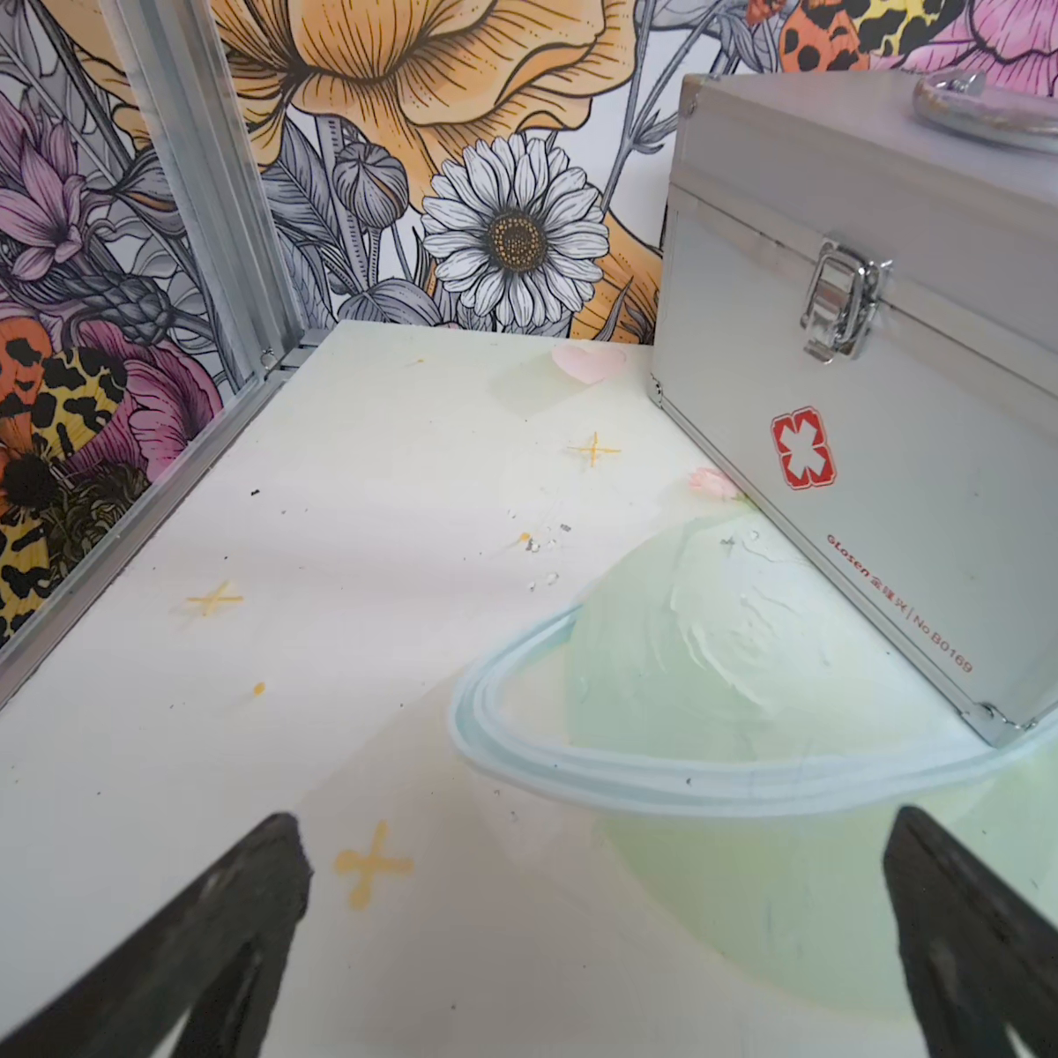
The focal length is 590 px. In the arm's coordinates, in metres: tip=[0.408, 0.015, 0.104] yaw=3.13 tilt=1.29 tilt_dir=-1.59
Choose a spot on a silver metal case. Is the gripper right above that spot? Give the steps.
Silver metal case: pixel (1009, 413)
Where the gripper would land: (586, 993)
Offset right in the image: about 0.122 m
Offset up in the image: about 0.112 m
Image right, in the arm's axes = (cos(yaw), sin(yaw)) = (cos(3.13), sin(3.13)) = (-1.000, 0.012)
Image up, in the arm's axes = (-sin(yaw), cos(yaw)) = (-0.012, -1.000)
Move = offset right * image right + offset up * image up = 0.122 * (-1.000, 0.012) + 0.112 * (-0.012, -1.000) = (-0.123, -0.111) m
Target = tip + move = (0.408, 0.015) + (-0.123, -0.111) = (0.285, -0.096) m
Length of the move = sqrt((-0.123)^2 + (-0.111)^2) = 0.166 m
Lined up (within 0.02 m)? 0.166 >= 0.02, so no
